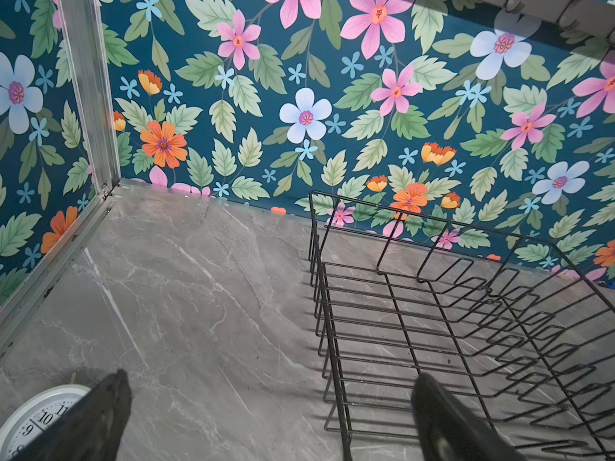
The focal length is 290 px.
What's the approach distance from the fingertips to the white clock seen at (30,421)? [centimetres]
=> 8.8 centimetres
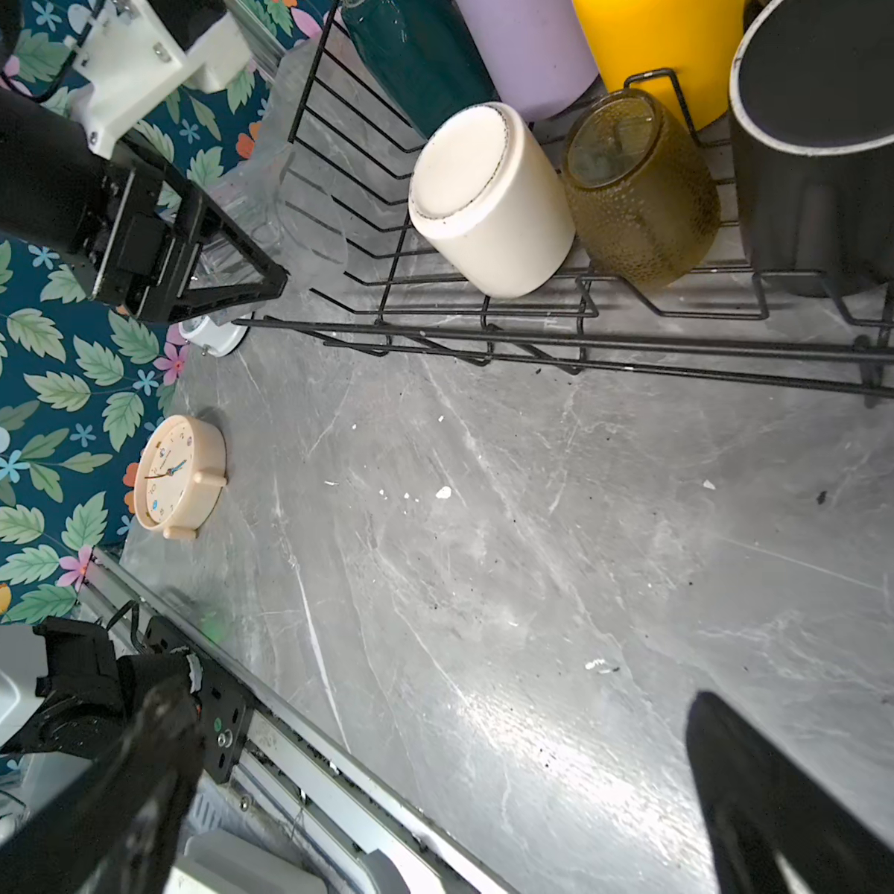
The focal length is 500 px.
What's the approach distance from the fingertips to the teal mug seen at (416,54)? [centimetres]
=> 38.3 centimetres
